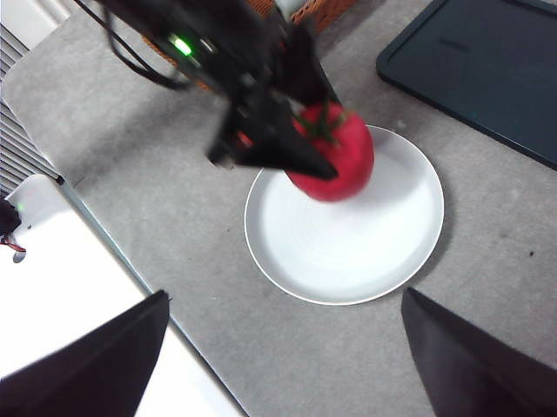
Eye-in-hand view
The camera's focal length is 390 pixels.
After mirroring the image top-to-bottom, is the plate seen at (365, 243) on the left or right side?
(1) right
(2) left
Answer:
1
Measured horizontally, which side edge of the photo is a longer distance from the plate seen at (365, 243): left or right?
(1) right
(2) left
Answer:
2
